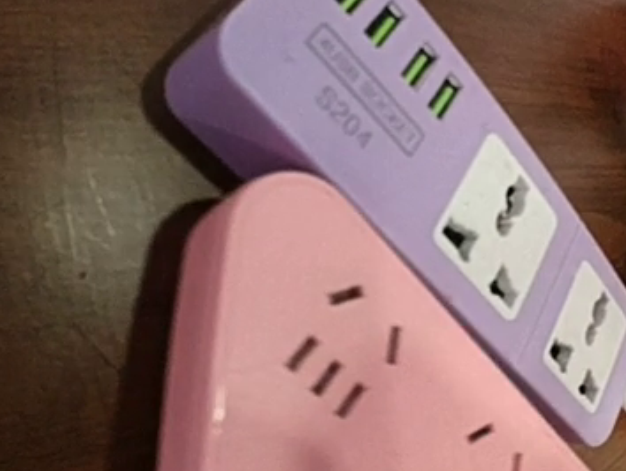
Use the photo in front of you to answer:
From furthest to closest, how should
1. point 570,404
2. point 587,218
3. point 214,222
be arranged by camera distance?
point 587,218 → point 570,404 → point 214,222

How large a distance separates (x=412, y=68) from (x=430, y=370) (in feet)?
0.21

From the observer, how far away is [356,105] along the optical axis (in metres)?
0.12

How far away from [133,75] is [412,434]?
0.09m

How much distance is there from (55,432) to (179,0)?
9.9 centimetres

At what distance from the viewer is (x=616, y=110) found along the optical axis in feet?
0.74

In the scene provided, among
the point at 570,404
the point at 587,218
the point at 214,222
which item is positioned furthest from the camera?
the point at 587,218

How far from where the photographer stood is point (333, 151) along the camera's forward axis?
112 mm

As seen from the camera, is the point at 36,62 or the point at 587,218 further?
the point at 587,218

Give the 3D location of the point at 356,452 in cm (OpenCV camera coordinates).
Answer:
(0.7, 3.9, 10.1)

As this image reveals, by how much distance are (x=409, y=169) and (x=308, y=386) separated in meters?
0.05

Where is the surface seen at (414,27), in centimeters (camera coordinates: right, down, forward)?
(2.2, -4.6, 12.5)

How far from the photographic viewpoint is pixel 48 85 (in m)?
0.11

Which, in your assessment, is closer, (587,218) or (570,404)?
(570,404)

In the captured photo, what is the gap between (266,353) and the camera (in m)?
0.10

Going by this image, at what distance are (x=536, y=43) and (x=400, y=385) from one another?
5.80 inches

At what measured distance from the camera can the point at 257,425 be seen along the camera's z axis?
9.5 cm

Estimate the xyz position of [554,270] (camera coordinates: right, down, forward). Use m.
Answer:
(0.063, 0.009, 0.146)

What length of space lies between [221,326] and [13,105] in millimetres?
63

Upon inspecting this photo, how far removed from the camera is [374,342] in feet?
0.35

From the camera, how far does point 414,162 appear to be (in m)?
0.12

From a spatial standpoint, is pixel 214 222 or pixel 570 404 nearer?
pixel 214 222

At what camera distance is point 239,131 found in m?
0.11
